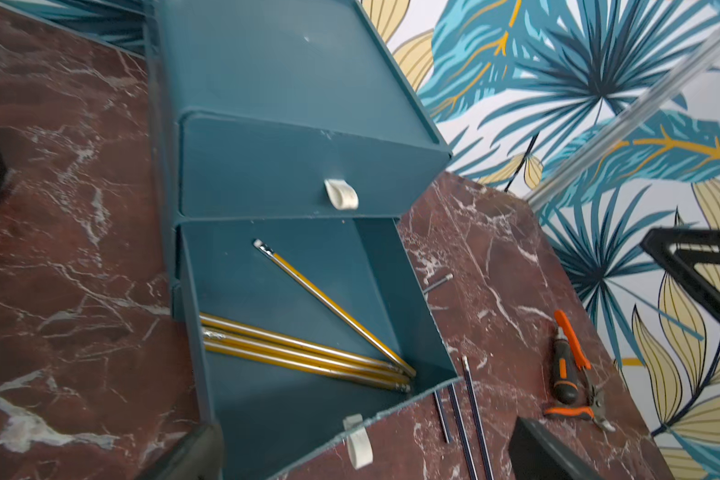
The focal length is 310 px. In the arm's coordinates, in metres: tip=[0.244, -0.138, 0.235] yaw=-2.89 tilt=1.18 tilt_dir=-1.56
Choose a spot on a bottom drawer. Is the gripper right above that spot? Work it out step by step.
Bottom drawer: pixel (280, 411)
Where the gripper would land: (248, 472)
Gap right in the picture ≈ 0.015 m
Gap up in the picture ≈ 0.037 m
Picture right, in the arm's axes = (cos(yaw), sin(yaw)) = (cos(-2.89), sin(-2.89)) = (-0.969, -0.249)
Picture up, in the arm's axes = (-sin(yaw), cos(yaw)) = (0.249, -0.969)
Move = gap right × picture right + gap up × picture up = 0.015 × (-0.969, -0.249) + 0.037 × (0.249, -0.969) = (-0.005, -0.040) m
New position = tip + move = (0.244, -0.138) + (-0.005, -0.040) = (0.239, -0.178) m
Length of the move = √((-0.005)² + (-0.040)²) = 0.040 m
Lined up (within 0.02 m)? 0.040 ≥ 0.02, so no
